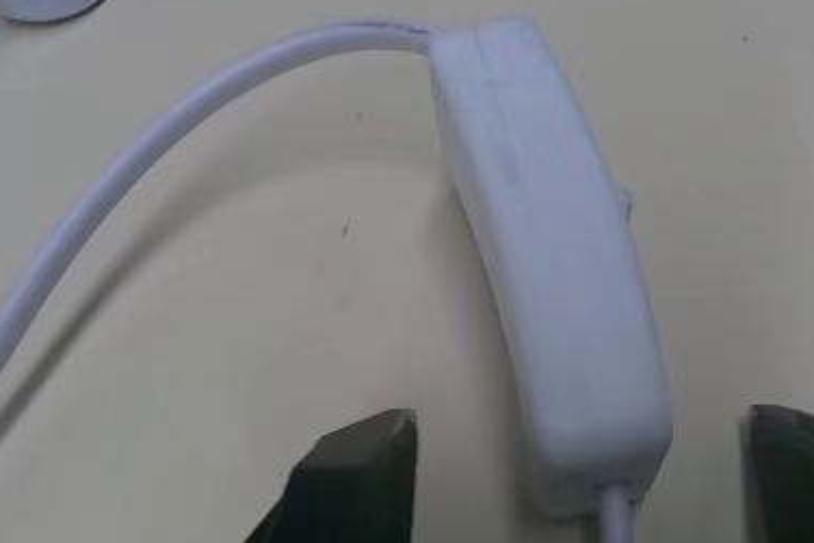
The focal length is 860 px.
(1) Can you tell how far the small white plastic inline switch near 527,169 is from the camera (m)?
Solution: 0.093
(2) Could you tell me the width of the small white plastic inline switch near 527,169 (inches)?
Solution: 0.6
